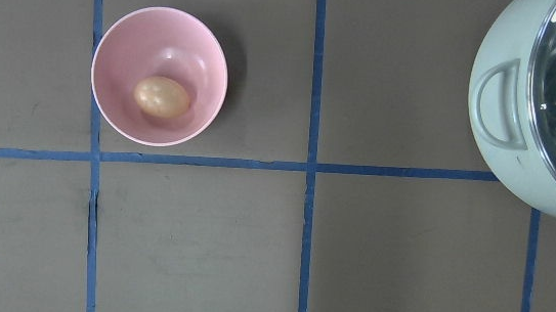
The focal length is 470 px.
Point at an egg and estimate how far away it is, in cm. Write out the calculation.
Position in the image: (160, 95)
Edges: (133, 90), (189, 104)
Span in the image = sqrt((189 - 133)^2 + (104 - 90)^2) = 58 px
Real span: about 5.9 cm
Depth = focal length * real span / span in the image = 470 * 5.9 / 58 = 47.8 cm
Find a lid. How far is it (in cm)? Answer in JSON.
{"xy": [544, 64], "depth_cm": 36.9}
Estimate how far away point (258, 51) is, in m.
0.512
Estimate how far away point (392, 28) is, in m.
0.501
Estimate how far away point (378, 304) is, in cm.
52.3
